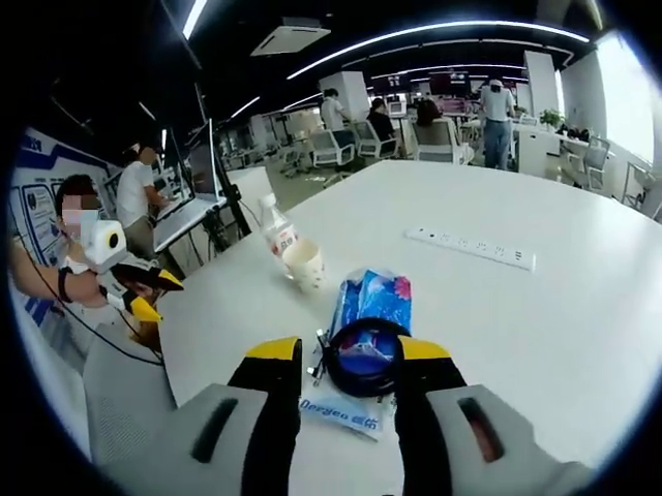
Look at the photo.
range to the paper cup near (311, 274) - 35 centimetres
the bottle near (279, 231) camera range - 37 centimetres
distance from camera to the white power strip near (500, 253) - 34 centimetres
